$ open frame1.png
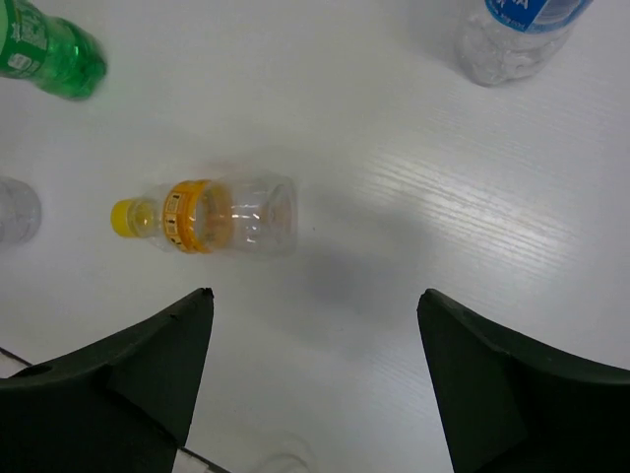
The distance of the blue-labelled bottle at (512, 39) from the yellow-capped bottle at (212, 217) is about 0.227 m.
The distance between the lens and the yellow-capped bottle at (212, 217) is 0.292 m.
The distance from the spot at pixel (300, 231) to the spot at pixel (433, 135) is 0.125 m.
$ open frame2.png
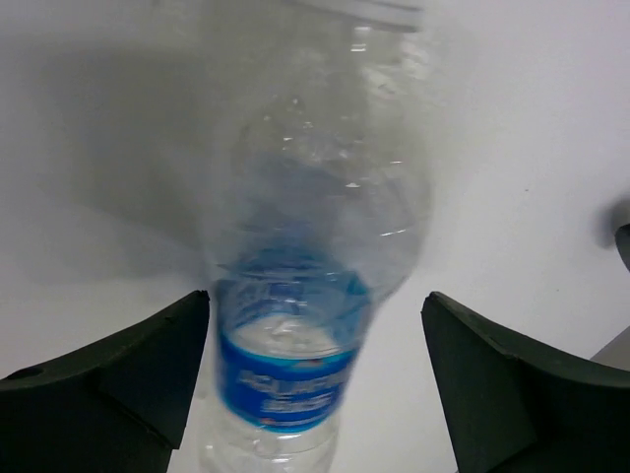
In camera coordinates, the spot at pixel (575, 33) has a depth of 0.132 m.
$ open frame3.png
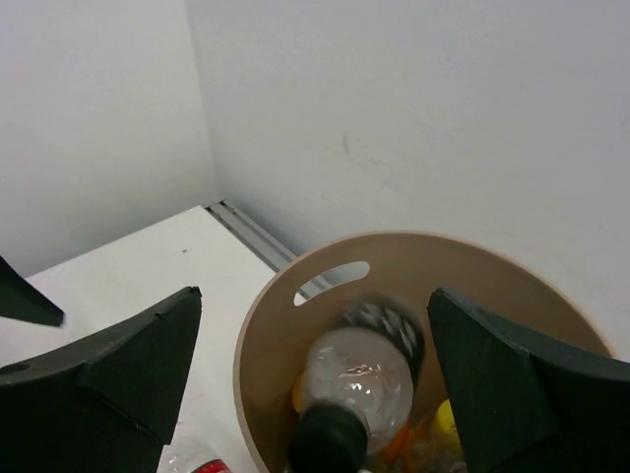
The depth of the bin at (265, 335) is 0.226 m.
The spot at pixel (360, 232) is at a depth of 0.508 m.
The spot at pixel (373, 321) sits 0.277 m from the camera.
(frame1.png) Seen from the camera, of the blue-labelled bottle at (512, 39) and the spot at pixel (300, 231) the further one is the spot at pixel (300, 231).
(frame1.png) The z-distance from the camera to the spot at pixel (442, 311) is 0.121 m.
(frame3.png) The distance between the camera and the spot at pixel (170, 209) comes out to 0.789 m.
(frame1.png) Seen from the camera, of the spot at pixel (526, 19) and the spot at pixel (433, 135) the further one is the spot at pixel (433, 135).
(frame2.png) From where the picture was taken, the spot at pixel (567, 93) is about 0.145 m away.
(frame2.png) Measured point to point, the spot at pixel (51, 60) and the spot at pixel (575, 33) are 0.169 m apart.
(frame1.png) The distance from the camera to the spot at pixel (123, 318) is 0.357 m.
